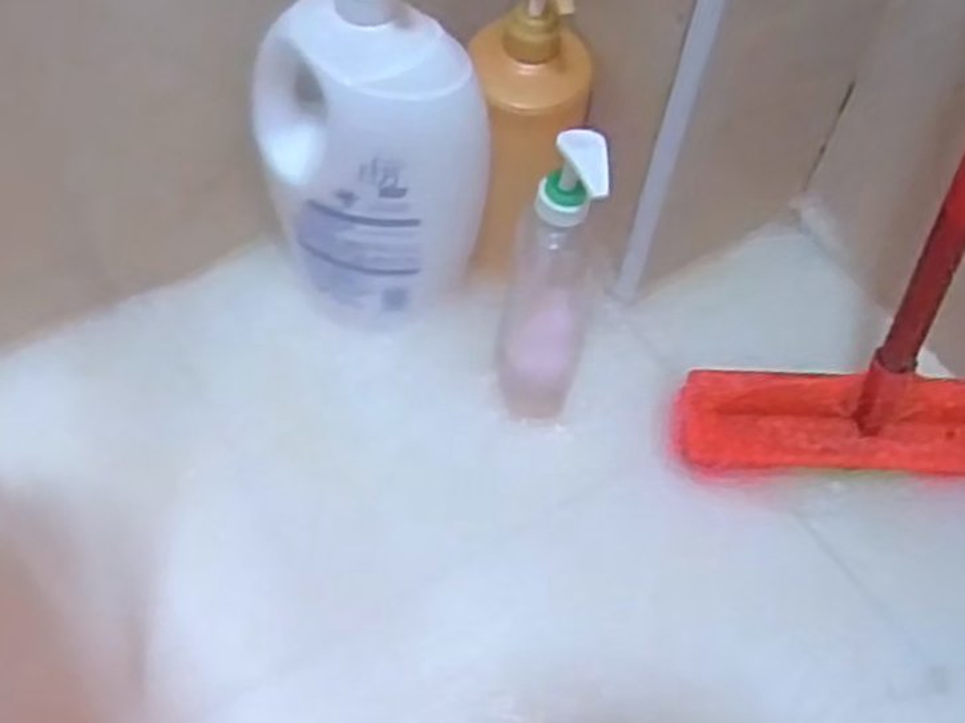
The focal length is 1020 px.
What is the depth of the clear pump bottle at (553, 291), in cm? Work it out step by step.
Endpoints: (582, 128), (527, 417)
Actual span ≈ 17.9 cm
Span in the image = √((582 − 527)² + (417 − 128)²) = 294 px
Depth = focal length × actual span / span in the image = 1020 × 17.9 / 294 = 62.1 cm
